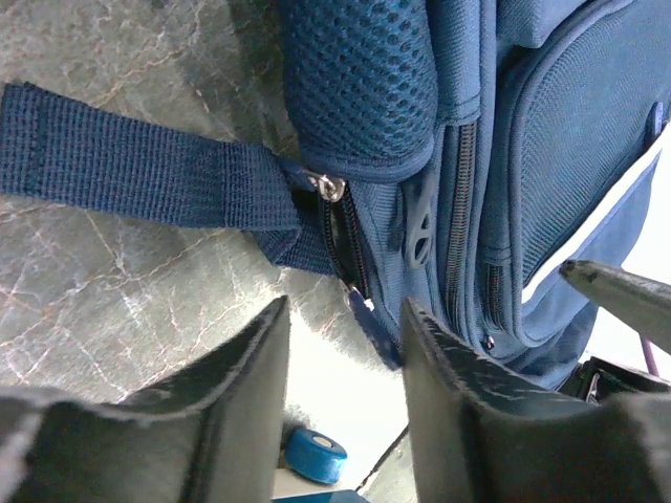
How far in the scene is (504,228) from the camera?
0.576 feet

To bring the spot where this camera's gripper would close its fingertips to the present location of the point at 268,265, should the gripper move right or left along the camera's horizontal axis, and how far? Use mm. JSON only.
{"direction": "left", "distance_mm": 28}

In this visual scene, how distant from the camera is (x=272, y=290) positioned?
0.579 feet

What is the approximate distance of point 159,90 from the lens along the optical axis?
0.413 ft

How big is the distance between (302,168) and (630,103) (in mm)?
227

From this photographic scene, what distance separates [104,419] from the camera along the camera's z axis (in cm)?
4.0

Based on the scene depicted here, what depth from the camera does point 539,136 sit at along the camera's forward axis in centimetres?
17.1

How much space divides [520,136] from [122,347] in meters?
0.15

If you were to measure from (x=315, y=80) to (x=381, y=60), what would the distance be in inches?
0.66

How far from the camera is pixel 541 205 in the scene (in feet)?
0.63

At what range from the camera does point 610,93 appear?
0.743ft

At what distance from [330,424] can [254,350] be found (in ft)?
0.49

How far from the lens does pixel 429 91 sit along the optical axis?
11.1 centimetres

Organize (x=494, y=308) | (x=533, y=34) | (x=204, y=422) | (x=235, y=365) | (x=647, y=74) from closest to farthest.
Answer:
(x=204, y=422)
(x=235, y=365)
(x=533, y=34)
(x=494, y=308)
(x=647, y=74)

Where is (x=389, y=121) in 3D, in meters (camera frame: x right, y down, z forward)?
(0.013, -0.031, 0.106)

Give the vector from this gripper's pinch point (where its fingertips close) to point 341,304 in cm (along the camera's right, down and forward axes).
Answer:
(-0.1, 0.5, 6.1)

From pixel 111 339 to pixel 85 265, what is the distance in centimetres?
2.4

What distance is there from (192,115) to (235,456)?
100 millimetres

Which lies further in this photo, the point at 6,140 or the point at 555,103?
the point at 555,103

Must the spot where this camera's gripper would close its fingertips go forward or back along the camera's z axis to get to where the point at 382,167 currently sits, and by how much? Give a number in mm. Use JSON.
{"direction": "back", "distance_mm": 31}

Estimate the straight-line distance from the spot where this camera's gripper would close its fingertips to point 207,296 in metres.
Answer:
0.05

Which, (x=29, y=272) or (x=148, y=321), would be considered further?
(x=148, y=321)

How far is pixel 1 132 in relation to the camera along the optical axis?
0.332 ft

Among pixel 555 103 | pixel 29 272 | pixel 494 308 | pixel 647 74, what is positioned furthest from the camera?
pixel 647 74

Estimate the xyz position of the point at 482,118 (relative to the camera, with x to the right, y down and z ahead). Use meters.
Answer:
(0.048, -0.043, 0.145)

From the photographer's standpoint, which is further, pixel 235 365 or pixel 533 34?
pixel 533 34

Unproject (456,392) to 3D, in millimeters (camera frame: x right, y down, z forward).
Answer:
(20, 23, 74)
